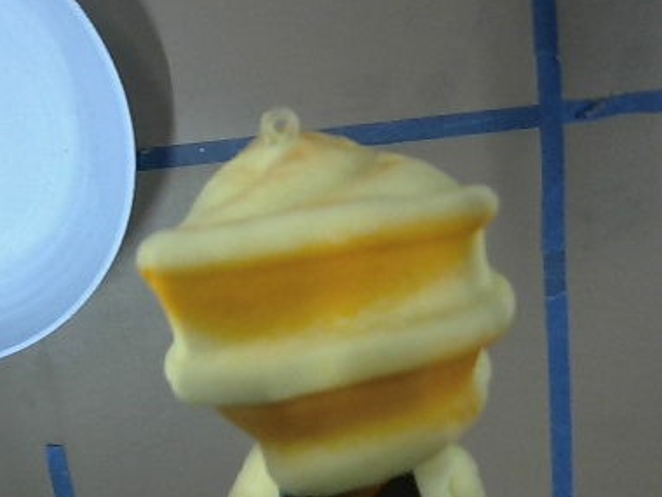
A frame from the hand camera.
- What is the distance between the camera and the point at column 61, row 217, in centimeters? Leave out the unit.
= 35.9
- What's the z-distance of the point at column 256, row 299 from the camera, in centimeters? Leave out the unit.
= 13.3
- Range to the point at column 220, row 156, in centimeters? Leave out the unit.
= 35.6
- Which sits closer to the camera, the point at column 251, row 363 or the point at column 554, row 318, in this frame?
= point at column 251, row 363
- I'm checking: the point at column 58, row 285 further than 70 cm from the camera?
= no
